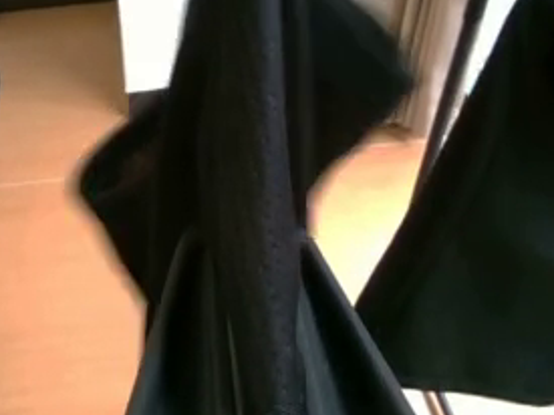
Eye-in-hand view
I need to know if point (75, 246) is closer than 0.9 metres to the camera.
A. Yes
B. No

B.

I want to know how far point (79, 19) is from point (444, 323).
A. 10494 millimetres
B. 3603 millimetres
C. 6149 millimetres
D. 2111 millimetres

D.

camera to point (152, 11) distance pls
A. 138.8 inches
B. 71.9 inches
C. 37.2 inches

B.

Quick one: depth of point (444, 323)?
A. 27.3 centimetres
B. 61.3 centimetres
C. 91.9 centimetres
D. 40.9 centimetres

B.

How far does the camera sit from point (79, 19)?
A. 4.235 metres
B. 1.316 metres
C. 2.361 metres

C.

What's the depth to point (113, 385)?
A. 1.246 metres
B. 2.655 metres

A.

